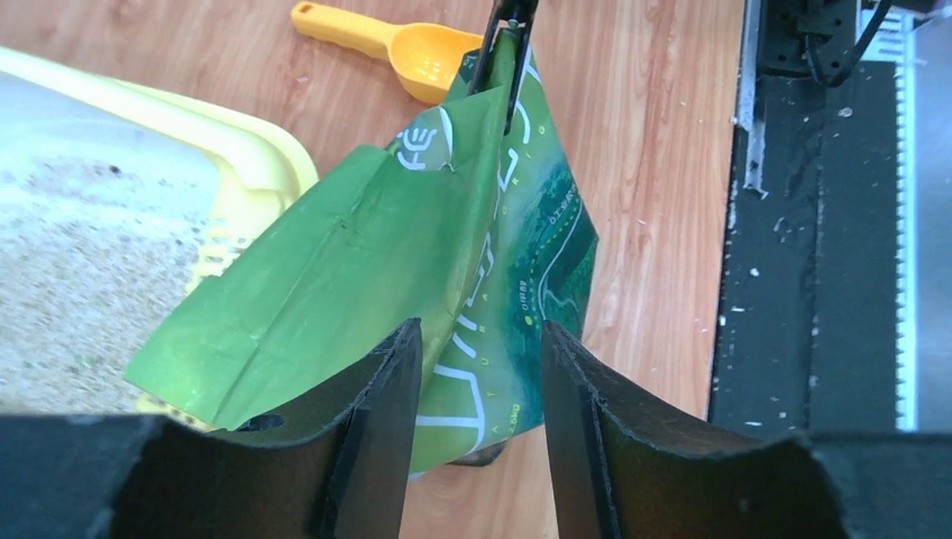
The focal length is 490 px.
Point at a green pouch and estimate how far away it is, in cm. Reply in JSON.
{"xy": [441, 233], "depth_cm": 17.8}
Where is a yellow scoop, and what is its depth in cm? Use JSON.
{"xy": [424, 47], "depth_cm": 38.0}
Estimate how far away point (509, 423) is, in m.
0.191
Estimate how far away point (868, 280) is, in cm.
34.0
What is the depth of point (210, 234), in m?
0.293
